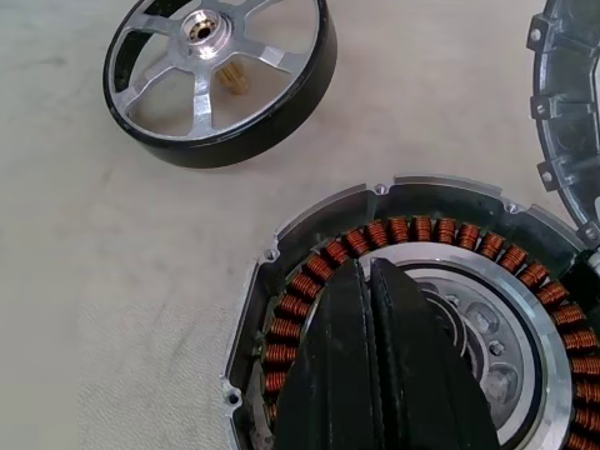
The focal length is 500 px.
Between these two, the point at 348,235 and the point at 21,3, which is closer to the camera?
the point at 348,235

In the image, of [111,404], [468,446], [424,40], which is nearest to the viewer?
[468,446]

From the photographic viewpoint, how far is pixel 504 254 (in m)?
0.12

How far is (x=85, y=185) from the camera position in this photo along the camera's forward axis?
0.567 feet

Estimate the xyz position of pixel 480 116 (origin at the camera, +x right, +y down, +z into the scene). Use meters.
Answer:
(0.065, -0.039, 0.175)

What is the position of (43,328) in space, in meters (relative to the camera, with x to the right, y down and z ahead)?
(-0.076, 0.030, 0.148)

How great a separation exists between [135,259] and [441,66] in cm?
13.4

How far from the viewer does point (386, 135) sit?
17.3 centimetres

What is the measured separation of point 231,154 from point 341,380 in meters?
0.10

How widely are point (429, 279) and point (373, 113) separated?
0.269ft

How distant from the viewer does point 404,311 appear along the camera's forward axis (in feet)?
0.26

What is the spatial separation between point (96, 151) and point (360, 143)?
9.5cm

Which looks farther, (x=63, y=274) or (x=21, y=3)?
(x=21, y=3)

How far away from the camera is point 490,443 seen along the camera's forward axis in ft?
0.20

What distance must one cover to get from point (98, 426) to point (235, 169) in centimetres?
8.7

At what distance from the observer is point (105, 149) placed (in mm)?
180

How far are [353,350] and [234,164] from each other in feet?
0.36

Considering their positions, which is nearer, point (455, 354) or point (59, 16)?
point (455, 354)

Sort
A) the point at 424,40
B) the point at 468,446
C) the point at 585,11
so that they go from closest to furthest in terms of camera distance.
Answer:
the point at 468,446 → the point at 585,11 → the point at 424,40

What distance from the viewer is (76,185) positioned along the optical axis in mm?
173

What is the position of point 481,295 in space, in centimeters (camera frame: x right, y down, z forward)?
(4.2, 1.6, 11.3)

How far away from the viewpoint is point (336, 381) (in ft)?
0.22

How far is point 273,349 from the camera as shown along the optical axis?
0.11 meters
